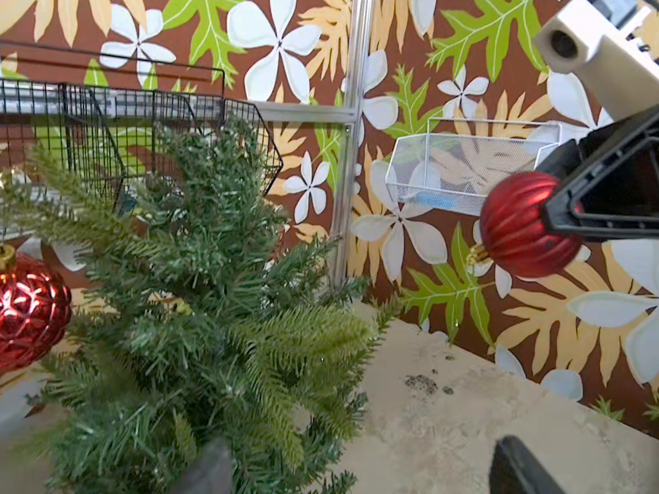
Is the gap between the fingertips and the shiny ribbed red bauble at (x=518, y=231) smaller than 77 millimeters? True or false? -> false
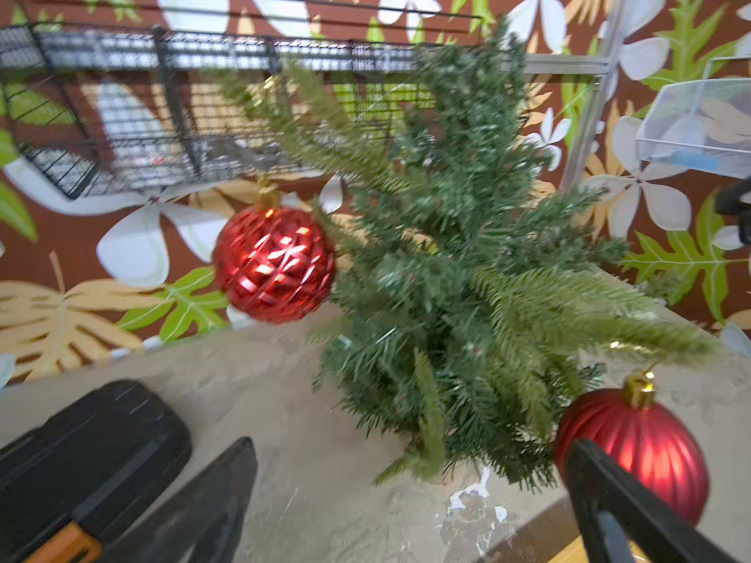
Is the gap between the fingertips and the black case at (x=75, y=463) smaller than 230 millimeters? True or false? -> false
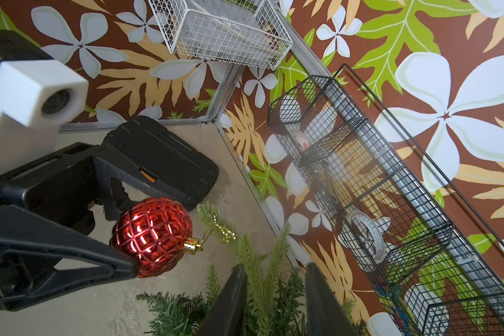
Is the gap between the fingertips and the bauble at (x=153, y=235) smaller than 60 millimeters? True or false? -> false
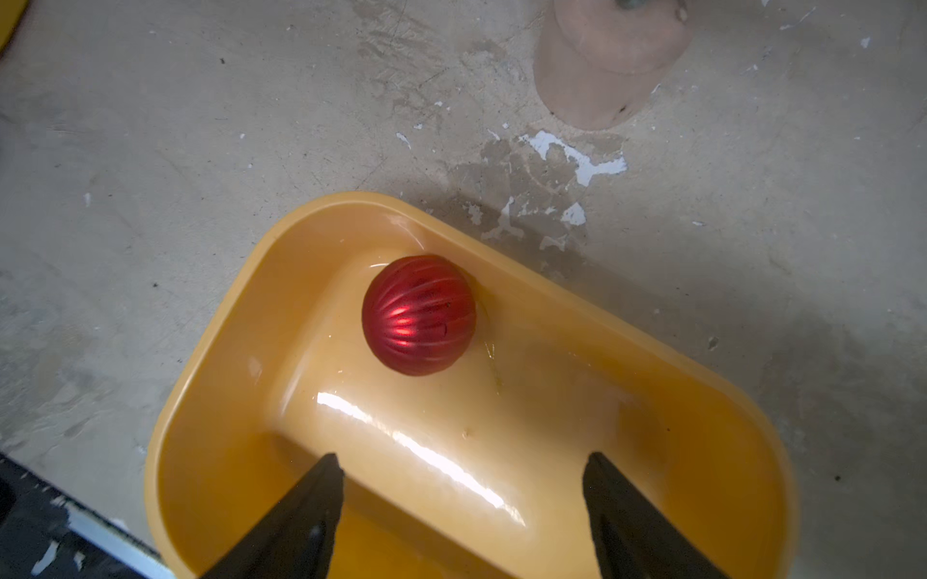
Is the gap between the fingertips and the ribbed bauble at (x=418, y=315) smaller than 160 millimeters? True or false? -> true
